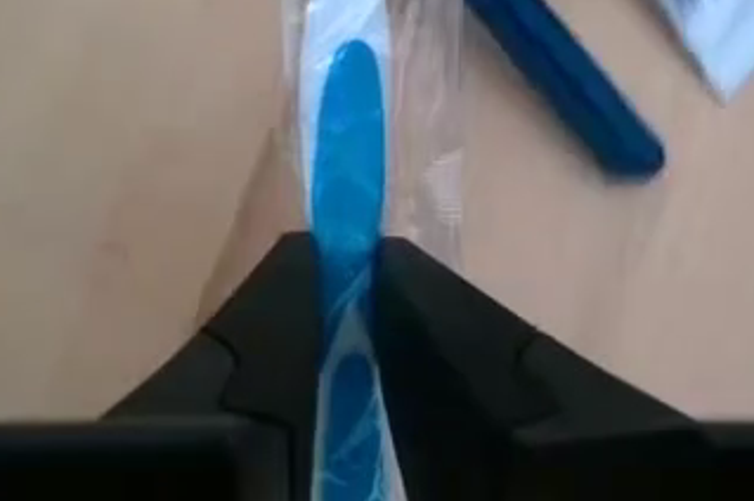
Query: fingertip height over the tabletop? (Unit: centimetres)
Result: 3.3
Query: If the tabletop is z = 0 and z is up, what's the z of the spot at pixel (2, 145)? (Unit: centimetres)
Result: 0.0
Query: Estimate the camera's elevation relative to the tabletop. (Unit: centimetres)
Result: 14.2
